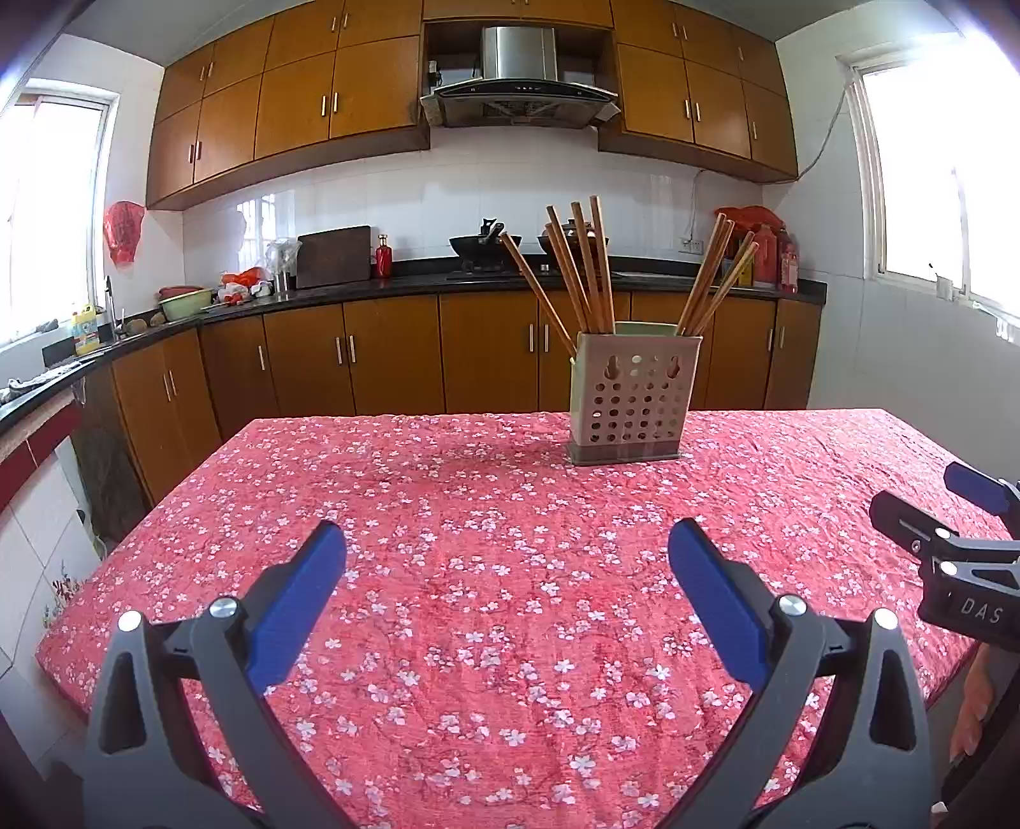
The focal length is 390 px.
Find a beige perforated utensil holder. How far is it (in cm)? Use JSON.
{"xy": [632, 378], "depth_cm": 38.5}
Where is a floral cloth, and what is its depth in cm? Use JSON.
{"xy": [508, 660], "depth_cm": 20.2}
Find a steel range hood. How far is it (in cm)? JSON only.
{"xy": [518, 87], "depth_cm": 122.0}
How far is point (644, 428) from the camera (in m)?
0.413
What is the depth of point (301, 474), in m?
0.399
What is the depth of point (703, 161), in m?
1.632
